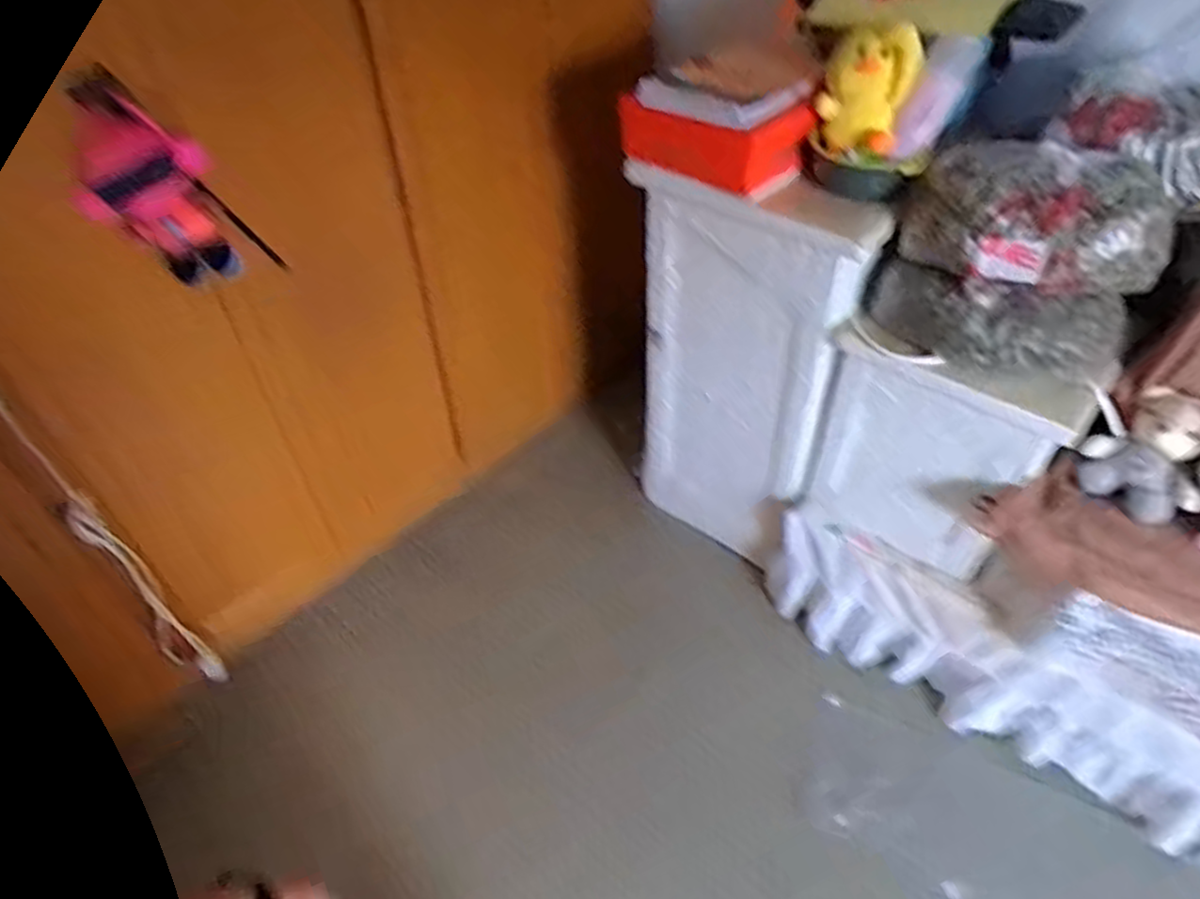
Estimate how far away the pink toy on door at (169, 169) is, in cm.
101.9
